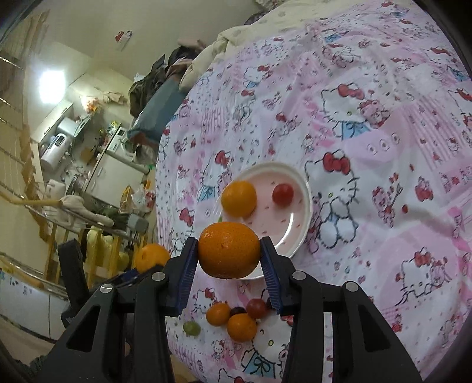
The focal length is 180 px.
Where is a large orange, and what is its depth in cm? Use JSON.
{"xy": [228, 246], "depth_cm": 10.4}
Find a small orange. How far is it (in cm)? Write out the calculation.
Location: (238, 197)
Endpoints: (238, 181), (238, 217)
Apparent size = 217 − 181 = 36 px
Real size ≈ 6.0 cm
Distance from the camera = focal length × real size ÷ apparent size = 180 × 6.0 ÷ 36 = 30.0 cm
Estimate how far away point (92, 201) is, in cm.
191.5
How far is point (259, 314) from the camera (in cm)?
20.5
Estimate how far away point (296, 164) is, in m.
0.282
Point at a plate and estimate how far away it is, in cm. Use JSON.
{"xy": [286, 225], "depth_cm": 25.9}
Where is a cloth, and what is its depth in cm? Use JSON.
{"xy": [359, 99], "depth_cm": 21.5}
